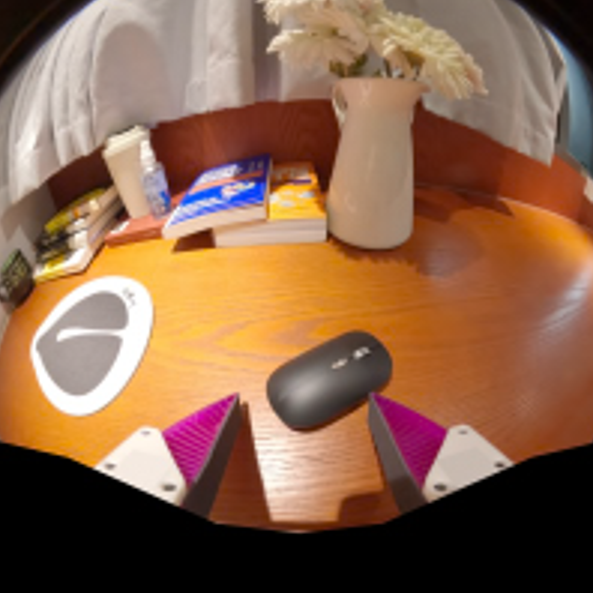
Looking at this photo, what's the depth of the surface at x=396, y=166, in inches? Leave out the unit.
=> 10
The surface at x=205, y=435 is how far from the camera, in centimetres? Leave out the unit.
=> 10
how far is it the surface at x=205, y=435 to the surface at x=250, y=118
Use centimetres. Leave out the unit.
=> 48
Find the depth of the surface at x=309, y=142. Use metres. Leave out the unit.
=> 0.43
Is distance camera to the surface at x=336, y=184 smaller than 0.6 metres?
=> yep
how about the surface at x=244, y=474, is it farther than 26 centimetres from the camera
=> nope
